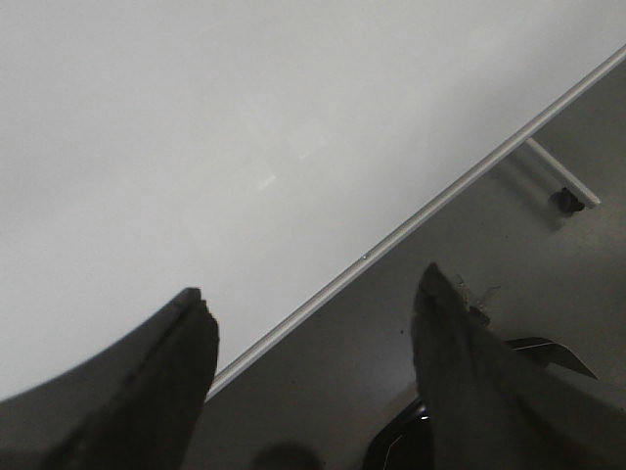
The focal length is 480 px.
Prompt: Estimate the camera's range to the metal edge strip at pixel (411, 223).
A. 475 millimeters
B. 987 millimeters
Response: A.

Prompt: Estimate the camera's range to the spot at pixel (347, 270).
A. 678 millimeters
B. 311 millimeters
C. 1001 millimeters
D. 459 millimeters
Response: D.

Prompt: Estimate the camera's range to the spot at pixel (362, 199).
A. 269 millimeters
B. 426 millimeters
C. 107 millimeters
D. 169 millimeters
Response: B.

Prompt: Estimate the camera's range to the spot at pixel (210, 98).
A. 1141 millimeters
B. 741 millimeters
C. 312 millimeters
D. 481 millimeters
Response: C.

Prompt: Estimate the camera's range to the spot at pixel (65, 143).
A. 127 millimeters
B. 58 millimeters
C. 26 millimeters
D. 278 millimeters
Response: D.

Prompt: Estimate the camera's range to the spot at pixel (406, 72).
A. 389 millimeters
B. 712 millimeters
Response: A.

